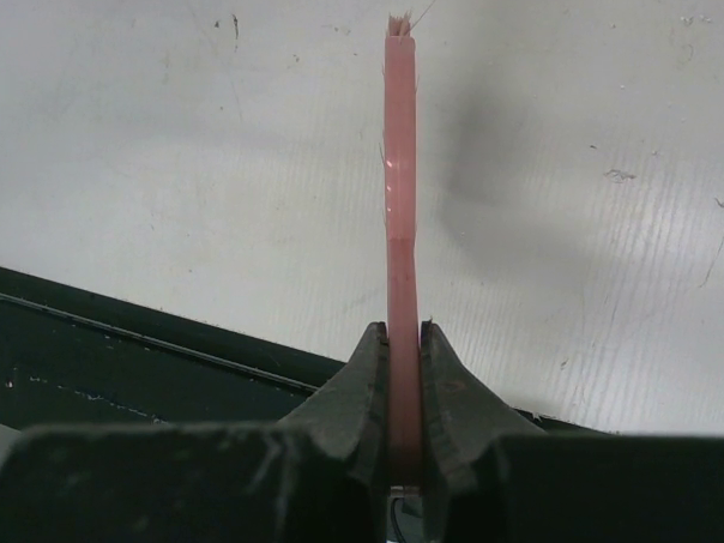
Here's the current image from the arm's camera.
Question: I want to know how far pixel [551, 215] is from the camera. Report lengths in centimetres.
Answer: ~32.4 cm

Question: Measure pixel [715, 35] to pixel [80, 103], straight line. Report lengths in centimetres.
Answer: ~47.3 cm

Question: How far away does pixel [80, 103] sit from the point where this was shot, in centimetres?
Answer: ~45.5 cm

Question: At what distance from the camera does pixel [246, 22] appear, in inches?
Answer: ~15.2 in

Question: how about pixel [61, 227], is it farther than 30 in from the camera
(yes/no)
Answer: no

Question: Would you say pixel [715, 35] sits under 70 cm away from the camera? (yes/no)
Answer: yes

